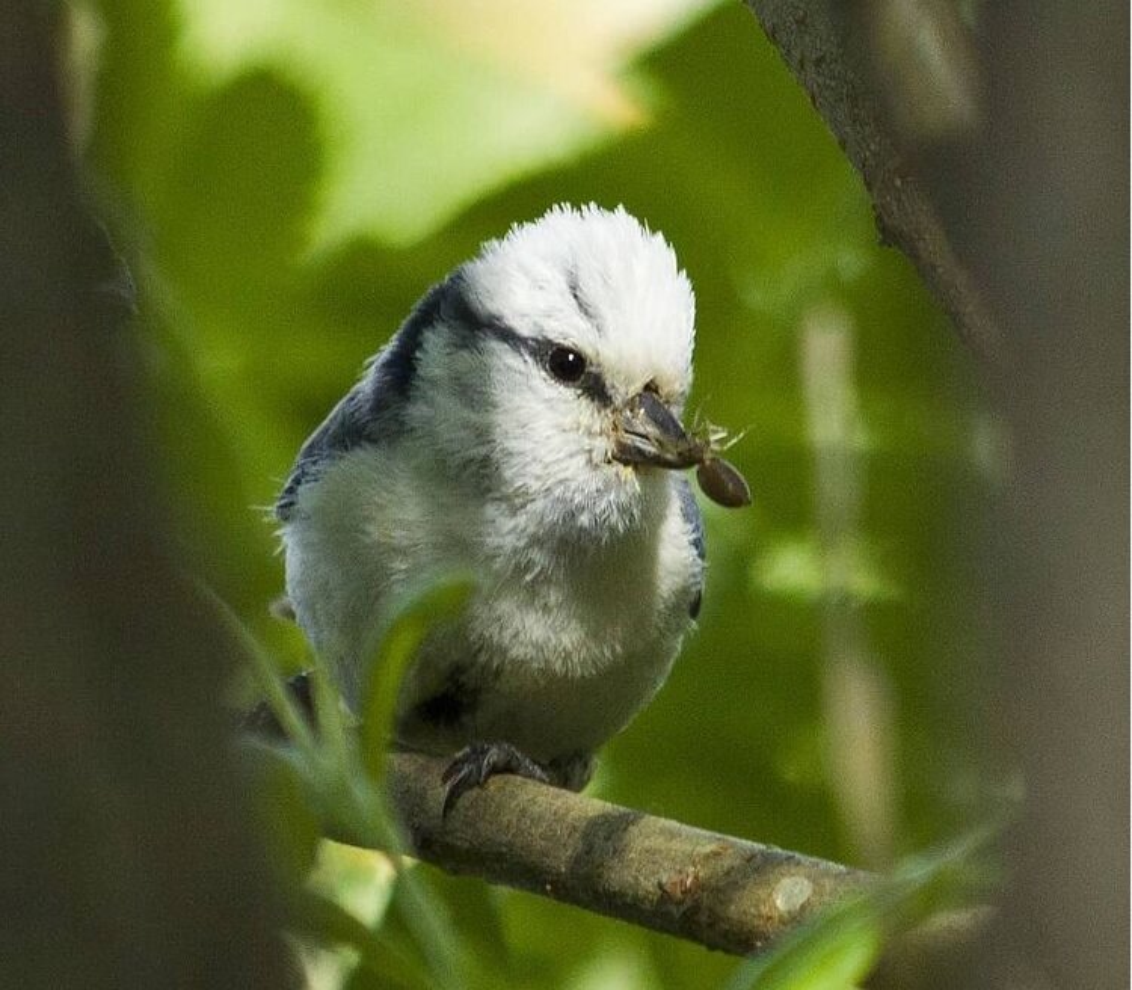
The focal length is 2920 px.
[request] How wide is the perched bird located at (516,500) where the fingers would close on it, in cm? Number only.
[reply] 5.0
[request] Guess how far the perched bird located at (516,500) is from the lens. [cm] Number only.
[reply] 35.4
